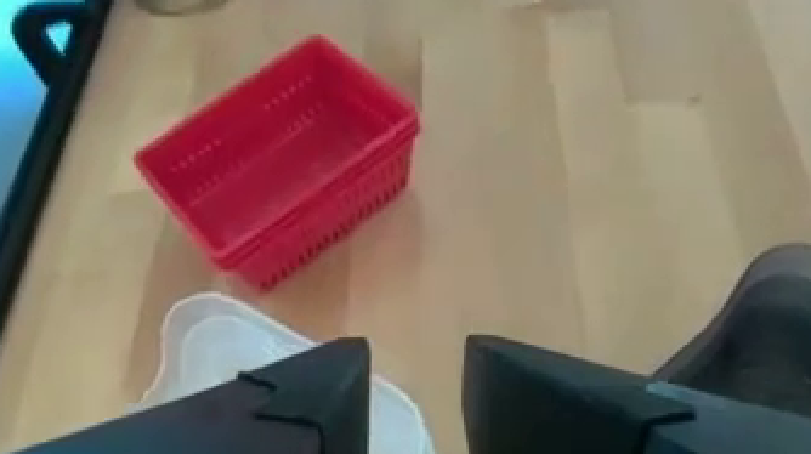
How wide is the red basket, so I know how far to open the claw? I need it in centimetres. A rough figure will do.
roughly 16 centimeters

